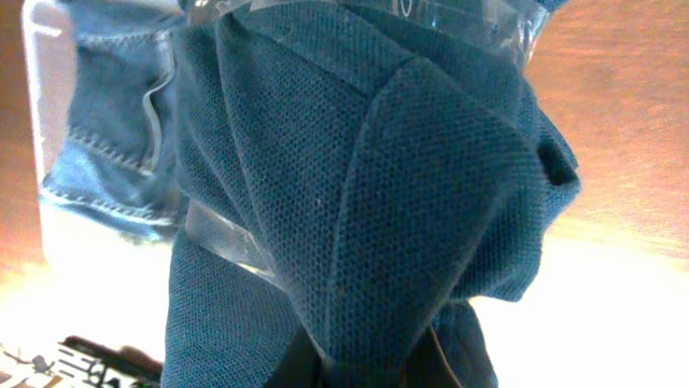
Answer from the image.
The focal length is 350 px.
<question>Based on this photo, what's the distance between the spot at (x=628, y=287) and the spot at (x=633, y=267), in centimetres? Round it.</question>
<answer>2</answer>
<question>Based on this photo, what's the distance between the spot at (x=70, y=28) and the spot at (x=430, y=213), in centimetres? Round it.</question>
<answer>43</answer>
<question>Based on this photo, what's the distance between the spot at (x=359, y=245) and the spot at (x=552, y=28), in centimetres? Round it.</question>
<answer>35</answer>
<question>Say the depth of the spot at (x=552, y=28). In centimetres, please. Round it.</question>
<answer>32</answer>
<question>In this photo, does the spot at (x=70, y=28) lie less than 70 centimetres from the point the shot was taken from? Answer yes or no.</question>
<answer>yes</answer>
